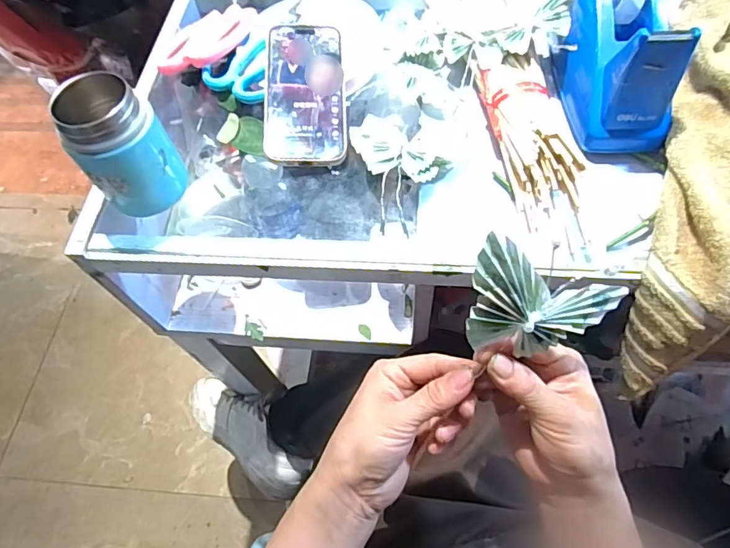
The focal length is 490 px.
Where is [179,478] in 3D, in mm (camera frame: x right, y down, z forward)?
(-394, 435, 1050)

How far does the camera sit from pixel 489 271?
26.5cm

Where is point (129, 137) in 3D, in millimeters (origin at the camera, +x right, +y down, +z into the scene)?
(-177, -102, 370)

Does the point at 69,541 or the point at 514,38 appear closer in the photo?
the point at 514,38

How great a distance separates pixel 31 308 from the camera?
4.199ft

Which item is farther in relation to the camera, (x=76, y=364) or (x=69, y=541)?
(x=76, y=364)

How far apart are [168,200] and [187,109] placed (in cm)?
19.6

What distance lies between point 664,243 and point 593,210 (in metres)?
0.06

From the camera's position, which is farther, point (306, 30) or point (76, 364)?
point (76, 364)

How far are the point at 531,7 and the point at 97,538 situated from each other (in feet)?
3.92

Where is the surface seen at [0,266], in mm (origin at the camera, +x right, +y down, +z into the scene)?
(-991, -21, 1342)

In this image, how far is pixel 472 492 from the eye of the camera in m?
0.43

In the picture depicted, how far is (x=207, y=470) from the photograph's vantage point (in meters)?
1.06

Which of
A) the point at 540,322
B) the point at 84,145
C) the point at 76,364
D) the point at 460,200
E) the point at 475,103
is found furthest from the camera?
the point at 76,364

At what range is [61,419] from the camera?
113.3cm

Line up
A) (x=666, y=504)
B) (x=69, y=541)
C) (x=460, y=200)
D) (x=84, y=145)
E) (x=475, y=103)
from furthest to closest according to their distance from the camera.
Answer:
(x=69, y=541) → (x=666, y=504) → (x=475, y=103) → (x=460, y=200) → (x=84, y=145)

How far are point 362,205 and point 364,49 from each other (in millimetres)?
188

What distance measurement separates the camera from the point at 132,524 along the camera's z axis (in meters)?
1.02

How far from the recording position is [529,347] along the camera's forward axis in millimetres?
297

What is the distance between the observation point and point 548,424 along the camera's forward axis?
29.5 centimetres

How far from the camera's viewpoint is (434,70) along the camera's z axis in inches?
19.38

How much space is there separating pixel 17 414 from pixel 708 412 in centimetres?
148.3

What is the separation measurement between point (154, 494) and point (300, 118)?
933 mm
